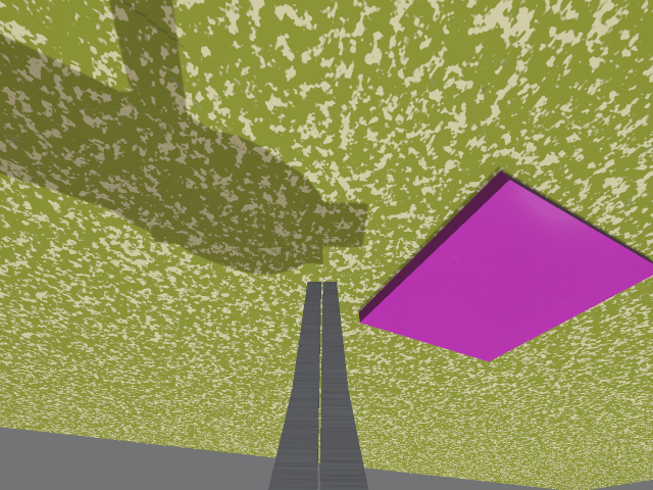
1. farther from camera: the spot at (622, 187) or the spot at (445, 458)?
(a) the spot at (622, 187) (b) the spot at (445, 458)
(b) the spot at (445, 458)
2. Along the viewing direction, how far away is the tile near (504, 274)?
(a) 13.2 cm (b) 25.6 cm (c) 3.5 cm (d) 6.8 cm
(a) 13.2 cm
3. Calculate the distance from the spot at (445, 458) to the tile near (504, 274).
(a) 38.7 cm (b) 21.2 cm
(a) 38.7 cm
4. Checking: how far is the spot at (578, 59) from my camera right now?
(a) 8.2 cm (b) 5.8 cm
(a) 8.2 cm
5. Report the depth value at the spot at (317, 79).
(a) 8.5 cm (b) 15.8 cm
(a) 8.5 cm
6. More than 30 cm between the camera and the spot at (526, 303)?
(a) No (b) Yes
(a) No
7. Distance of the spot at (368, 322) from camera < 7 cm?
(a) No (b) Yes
(a) No
